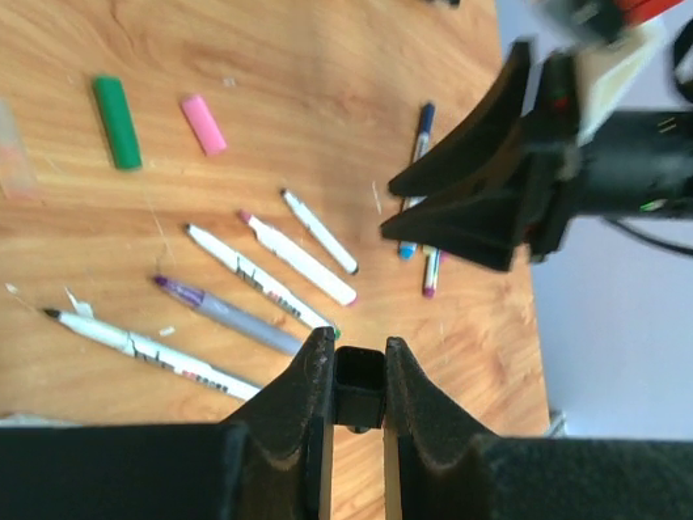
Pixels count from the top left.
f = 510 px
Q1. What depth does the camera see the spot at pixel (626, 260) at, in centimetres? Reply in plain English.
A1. The camera sees the spot at pixel (626, 260) at a depth of 70.0 centimetres.

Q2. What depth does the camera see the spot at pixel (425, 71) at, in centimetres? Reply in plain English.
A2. The camera sees the spot at pixel (425, 71) at a depth of 52.7 centimetres.

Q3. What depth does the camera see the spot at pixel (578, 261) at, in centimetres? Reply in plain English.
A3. The camera sees the spot at pixel (578, 261) at a depth of 73.6 centimetres.

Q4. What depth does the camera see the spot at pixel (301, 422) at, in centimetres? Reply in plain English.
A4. The camera sees the spot at pixel (301, 422) at a depth of 8.3 centimetres.

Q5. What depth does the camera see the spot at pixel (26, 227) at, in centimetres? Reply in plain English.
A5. The camera sees the spot at pixel (26, 227) at a depth of 20.9 centimetres.

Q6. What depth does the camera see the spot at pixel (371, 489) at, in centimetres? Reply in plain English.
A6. The camera sees the spot at pixel (371, 489) at a depth of 36.2 centimetres.

